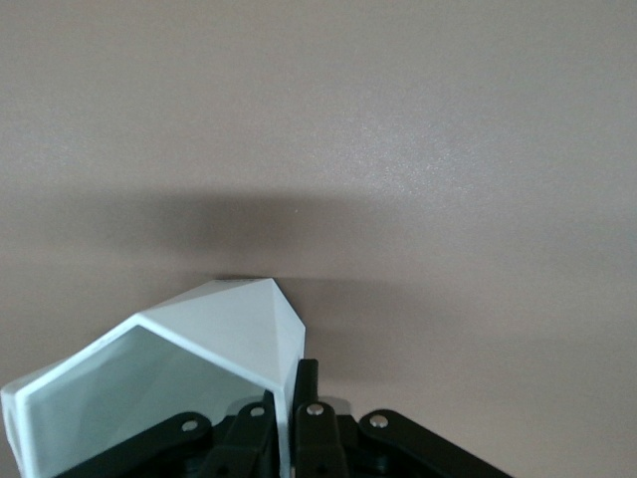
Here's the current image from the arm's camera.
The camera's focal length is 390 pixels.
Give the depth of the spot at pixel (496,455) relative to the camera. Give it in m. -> About 0.22 meters
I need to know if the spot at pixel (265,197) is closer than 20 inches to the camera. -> Yes
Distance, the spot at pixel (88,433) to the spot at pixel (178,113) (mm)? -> About 149 millimeters
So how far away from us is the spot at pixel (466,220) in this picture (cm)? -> About 20 centimeters
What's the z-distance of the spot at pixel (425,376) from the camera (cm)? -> About 22 centimeters
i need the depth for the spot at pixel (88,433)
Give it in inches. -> About 5 inches
